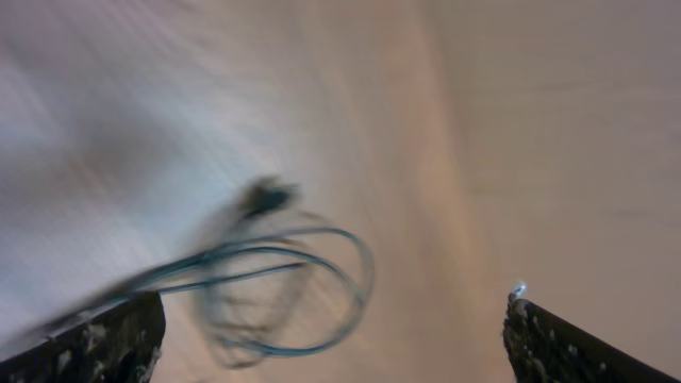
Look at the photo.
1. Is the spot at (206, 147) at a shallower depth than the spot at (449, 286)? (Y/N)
Y
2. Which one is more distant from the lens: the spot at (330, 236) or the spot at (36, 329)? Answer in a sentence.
Comparing how far the spot at (330, 236) and the spot at (36, 329) are from the camera, the farther is the spot at (330, 236).
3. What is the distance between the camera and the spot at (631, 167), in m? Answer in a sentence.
The range from the camera to the spot at (631, 167) is 0.328 meters.
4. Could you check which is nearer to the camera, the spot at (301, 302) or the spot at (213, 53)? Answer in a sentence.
When the spot at (301, 302) and the spot at (213, 53) are compared by distance to the camera, the closer is the spot at (213, 53).
